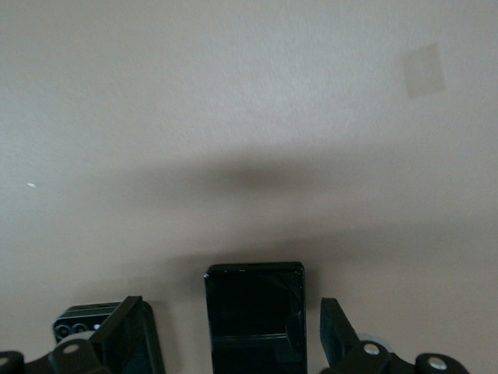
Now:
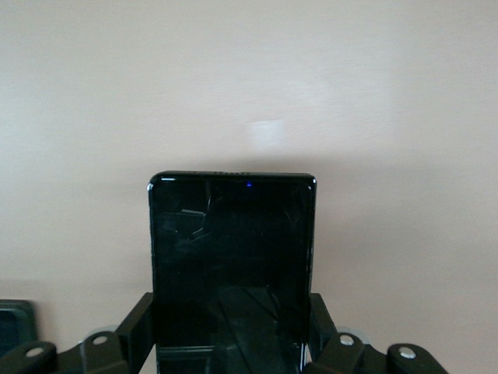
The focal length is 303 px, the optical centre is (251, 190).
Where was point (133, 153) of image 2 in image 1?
[261, 106]
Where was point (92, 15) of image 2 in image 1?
out of view
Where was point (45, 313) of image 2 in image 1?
[162, 314]
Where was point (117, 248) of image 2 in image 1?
[245, 226]
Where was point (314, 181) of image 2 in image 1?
moved
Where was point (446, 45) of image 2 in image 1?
out of view
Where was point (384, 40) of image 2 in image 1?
out of view
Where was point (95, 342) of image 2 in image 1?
on the gripper
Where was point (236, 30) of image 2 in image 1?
out of view
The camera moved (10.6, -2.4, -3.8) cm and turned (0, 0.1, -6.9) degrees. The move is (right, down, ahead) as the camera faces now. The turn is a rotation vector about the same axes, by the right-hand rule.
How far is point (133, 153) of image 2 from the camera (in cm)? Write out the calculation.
Same point in image 1: (261, 106)
Lens distortion: small
Corrected for the turn = (261, 106) rotated by (0, -0.1, 6.9) degrees = (270, 108)
Shift in x = 270 − 133 = 137 px
Pixels from centre = 270 − 251 = 19 px
Depth = (focal length × move right − pixels from centre × move ahead) / shift = (303 × 10.6 − 19 × (-3.8)) / 137 = (3211.8 − (-72.2)) / 137 = 3284 / 137 = 24.0 cm
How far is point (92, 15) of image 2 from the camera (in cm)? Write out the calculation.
Same point in image 1: out of view, so can't triangulate
Estimated depth ≈ 22.0 cm
